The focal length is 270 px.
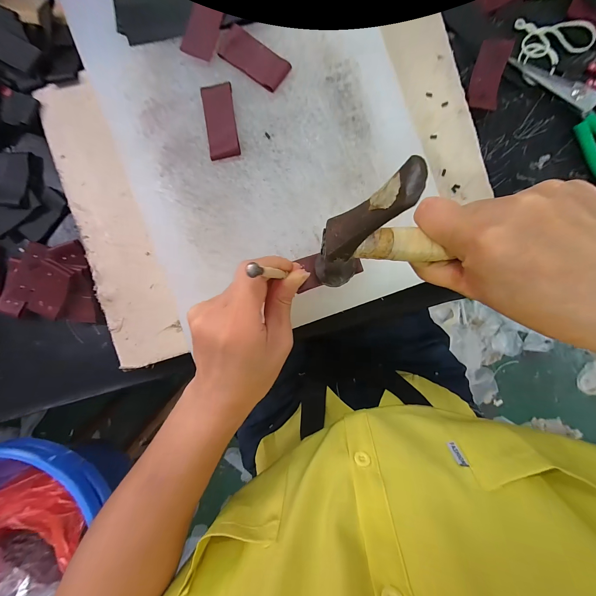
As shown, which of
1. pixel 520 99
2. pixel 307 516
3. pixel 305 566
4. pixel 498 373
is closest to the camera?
pixel 305 566

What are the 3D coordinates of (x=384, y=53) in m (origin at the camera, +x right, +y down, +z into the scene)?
(0.075, -0.211, 0.232)

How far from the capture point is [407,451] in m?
0.213

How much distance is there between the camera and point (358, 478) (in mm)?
203

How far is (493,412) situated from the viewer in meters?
1.006

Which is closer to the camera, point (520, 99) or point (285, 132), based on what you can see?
point (285, 132)

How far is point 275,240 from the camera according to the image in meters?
0.239

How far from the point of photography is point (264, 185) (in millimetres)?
241

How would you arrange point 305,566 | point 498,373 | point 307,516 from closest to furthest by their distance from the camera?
point 305,566 < point 307,516 < point 498,373

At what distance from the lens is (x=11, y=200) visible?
11.02 inches

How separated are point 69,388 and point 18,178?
237 mm

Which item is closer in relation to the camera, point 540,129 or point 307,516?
point 307,516

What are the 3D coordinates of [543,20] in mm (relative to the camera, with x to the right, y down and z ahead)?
(239, -270, 261)

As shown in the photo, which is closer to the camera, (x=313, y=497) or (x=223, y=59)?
(x=313, y=497)

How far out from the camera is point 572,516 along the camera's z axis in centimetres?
15.3

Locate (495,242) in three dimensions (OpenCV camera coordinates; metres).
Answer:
(0.097, -0.027, 0.132)

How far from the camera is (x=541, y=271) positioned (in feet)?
0.418

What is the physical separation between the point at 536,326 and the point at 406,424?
13.7 centimetres

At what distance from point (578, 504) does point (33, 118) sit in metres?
0.538

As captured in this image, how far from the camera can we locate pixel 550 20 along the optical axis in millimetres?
261

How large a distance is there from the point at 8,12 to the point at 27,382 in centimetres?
39.1

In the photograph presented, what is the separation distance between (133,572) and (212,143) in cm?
33.8

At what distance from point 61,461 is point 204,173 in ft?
1.305
